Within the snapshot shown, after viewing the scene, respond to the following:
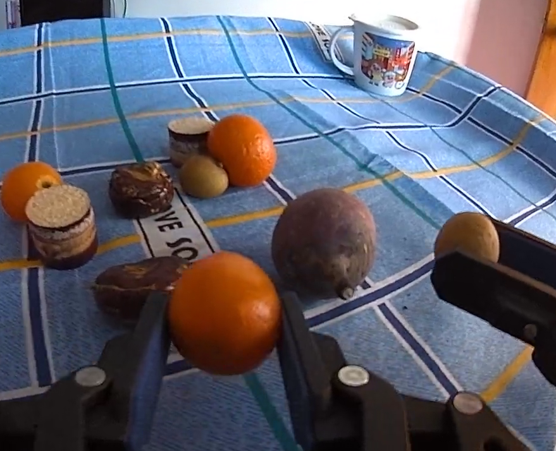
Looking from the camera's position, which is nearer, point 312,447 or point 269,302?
point 312,447

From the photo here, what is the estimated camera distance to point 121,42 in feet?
1.252

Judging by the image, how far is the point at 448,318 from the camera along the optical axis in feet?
0.606

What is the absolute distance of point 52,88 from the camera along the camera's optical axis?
0.324 meters

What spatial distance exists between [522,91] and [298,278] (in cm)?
109.6

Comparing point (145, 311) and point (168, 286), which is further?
point (168, 286)

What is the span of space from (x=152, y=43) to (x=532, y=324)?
44.6 cm

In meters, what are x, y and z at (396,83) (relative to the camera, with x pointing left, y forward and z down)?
(-0.161, 0.470, -0.183)

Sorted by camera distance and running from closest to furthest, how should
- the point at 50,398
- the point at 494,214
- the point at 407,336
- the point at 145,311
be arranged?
the point at 50,398
the point at 145,311
the point at 407,336
the point at 494,214

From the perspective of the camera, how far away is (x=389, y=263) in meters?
0.212

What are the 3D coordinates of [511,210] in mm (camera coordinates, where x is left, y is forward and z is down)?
(-206, 294, -11)

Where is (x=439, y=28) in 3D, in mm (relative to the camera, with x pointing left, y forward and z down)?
(-522, 1014, -592)

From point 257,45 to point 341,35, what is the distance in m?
0.133

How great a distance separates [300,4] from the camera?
1.167 metres

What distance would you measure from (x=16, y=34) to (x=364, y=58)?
1.413 ft

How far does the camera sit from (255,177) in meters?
0.236

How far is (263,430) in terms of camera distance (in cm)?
12.6

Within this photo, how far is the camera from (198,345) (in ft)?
0.331

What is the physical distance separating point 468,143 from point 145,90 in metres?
0.353

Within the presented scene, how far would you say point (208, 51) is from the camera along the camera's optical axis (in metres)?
0.426

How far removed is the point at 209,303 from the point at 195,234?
4.25 inches

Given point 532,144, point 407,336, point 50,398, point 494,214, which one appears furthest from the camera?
point 532,144

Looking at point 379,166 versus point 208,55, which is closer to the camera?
point 379,166
